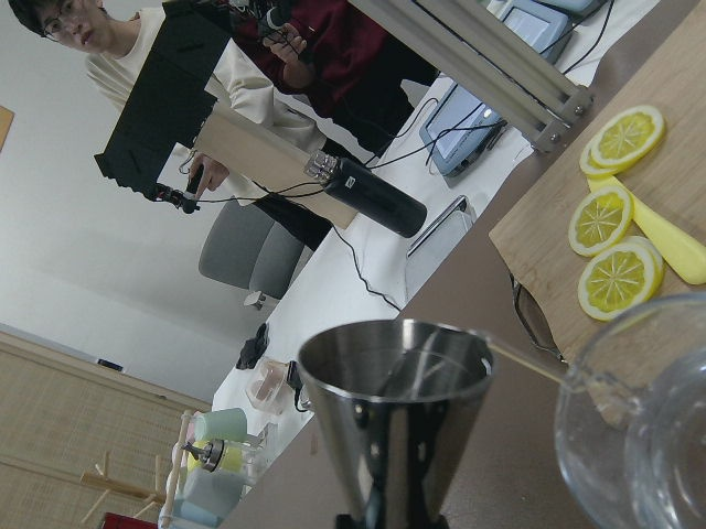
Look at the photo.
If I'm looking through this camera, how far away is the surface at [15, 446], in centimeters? 169.1 cm
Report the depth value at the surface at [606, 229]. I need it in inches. 15.1 in
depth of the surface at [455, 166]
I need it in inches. 34.0 in
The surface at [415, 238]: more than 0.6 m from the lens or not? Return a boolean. True
